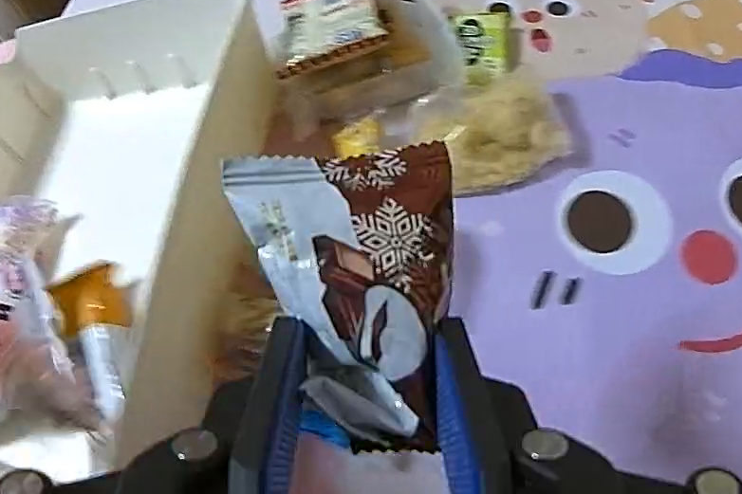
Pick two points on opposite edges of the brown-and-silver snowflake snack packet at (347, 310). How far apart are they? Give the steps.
Physical span ~ 6.1 cm
Edges: (335, 160), (358, 437)
Span in pixels = sqrt((358 - 335)**2 + (437 - 160)**2) = 278 px
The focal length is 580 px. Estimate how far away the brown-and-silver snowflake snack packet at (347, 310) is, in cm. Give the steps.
Depth = focal length * physical span / span in pixels = 580 * 6.1 / 278 = 12.7 cm
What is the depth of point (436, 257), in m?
0.123
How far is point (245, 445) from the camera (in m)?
0.080
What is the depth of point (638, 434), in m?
0.236
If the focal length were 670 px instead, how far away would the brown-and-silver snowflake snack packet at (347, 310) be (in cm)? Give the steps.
Depth = focal length * physical span / span in pixels = 670 * 6.1 / 278 = 14.7 cm
